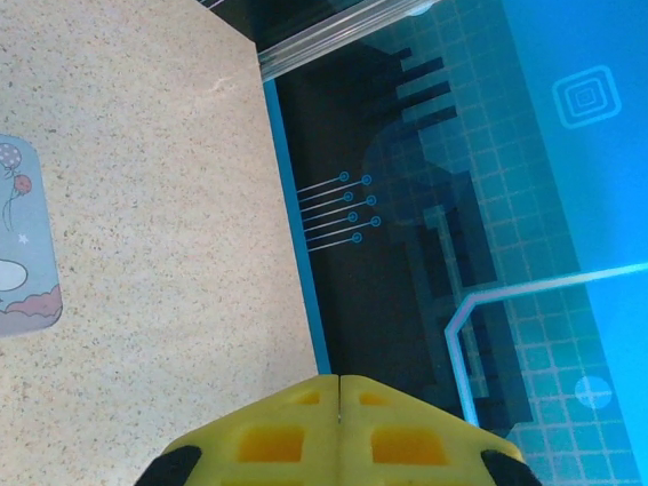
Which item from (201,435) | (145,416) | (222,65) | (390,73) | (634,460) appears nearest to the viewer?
(201,435)

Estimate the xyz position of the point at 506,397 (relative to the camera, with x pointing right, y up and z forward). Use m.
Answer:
(0.267, -0.225, 0.643)

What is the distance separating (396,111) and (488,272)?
11.99 inches

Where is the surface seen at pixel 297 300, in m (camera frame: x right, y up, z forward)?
(-0.042, -0.091, 0.713)

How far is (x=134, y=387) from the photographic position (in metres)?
0.416

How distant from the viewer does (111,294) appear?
41.9 centimetres

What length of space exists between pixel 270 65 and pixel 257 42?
4.6 cm

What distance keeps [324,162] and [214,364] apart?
0.421m

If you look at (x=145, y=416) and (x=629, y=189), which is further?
(x=629, y=189)

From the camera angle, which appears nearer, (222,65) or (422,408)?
(422,408)

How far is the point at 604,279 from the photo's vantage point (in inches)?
23.46

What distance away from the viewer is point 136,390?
0.418 m

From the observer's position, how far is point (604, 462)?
58.5 cm

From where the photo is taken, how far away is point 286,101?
0.845 metres

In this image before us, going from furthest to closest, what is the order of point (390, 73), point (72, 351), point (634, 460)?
point (390, 73), point (634, 460), point (72, 351)

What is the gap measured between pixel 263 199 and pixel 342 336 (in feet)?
0.885

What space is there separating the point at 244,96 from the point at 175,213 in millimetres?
288

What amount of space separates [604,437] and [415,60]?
62.4cm

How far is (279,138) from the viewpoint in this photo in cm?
82.4

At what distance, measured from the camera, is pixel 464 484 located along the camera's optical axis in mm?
56

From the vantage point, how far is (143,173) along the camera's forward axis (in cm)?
49.1

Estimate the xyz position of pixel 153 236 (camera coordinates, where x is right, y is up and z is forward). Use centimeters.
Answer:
(-18.4, 0.8, 48.2)
